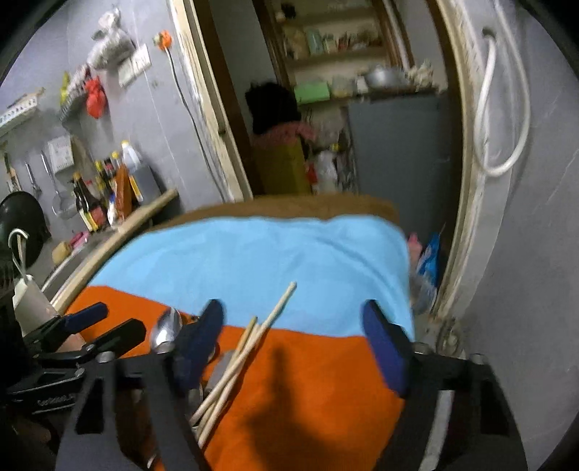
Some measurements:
> Tell me: the spot at pixel 262,208 or the spot at pixel 457,103, which is nearer the camera?
The spot at pixel 262,208
> Report the depth value at the spot at pixel 293,358. [cm]
15.0 cm
> How far off is the spot at pixel 245,334 from whoever took this picture, in cm?
17.3 cm
